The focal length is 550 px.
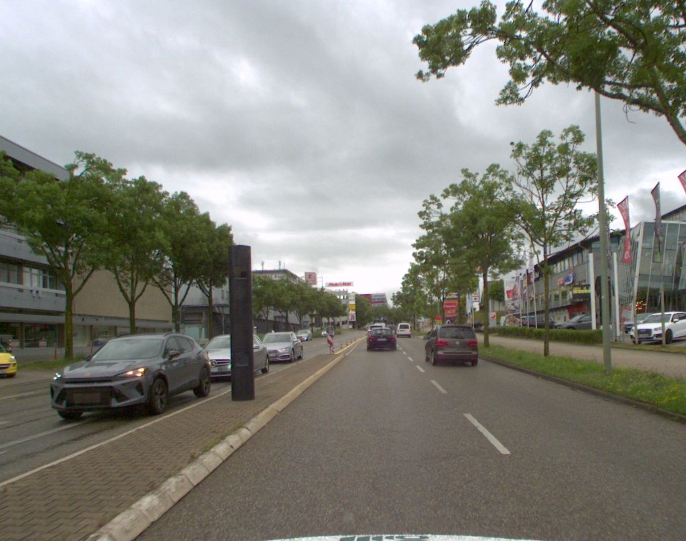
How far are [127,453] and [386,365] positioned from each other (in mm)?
15471

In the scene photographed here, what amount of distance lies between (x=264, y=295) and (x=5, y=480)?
6519 centimetres

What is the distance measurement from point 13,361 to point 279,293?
49.6 meters

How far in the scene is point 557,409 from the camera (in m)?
9.63

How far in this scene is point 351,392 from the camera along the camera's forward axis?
1262cm

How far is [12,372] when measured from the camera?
22.6m

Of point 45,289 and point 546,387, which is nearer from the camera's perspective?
point 546,387

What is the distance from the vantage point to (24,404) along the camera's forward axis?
13238 millimetres

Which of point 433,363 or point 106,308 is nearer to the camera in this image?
point 433,363

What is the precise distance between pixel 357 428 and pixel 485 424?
195 cm

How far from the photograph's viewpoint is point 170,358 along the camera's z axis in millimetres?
11083

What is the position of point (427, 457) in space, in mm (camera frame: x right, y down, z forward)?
(999, 2155, 6230)

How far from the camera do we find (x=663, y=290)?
72.9 feet

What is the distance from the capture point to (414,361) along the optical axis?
23.7 metres

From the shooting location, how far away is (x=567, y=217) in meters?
19.2

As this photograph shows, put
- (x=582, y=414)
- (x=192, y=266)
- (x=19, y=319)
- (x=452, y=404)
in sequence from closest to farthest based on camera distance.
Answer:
(x=582, y=414) < (x=452, y=404) < (x=192, y=266) < (x=19, y=319)

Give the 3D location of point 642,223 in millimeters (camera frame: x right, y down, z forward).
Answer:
(28800, -4389, 52124)

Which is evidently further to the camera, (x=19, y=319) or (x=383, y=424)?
(x=19, y=319)

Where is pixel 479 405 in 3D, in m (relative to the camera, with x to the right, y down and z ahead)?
(2.64, 2.57, 10.30)

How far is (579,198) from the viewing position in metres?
18.0

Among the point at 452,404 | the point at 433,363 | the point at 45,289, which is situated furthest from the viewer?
the point at 45,289

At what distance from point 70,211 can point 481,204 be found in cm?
2012

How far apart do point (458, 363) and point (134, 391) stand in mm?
15174
